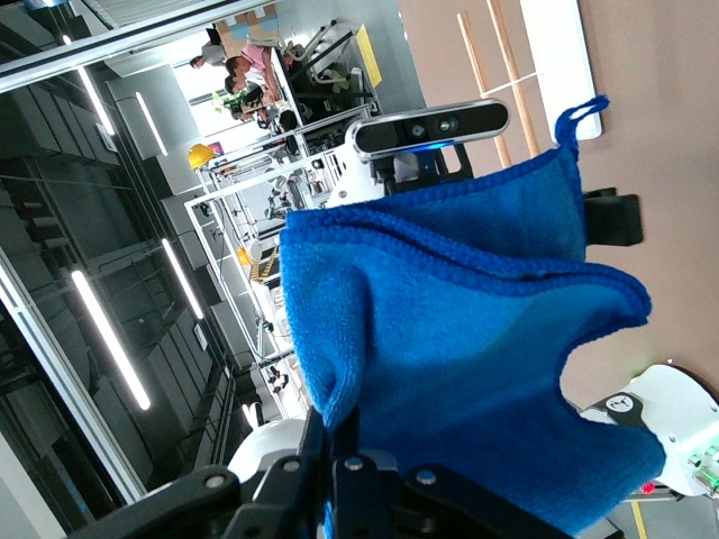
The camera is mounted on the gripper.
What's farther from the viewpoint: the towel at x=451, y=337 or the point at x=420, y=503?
the towel at x=451, y=337
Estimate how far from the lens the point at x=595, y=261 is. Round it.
about 0.73 meters
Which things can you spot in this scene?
I can see a blue cloth, a black gripper, a camera bar, ceiling lights, metal frames, a yellow hard hat, cardboard boxes and a few people.
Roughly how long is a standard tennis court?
A standard tennis court is about 23.8 metres (78 feet) long.
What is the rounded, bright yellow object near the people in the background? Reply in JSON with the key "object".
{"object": "hard hat"}
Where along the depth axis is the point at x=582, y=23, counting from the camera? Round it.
about 0.57 meters
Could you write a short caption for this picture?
A robot gripper holds up some fabric in a busy workshop, seen from a sideways camera.
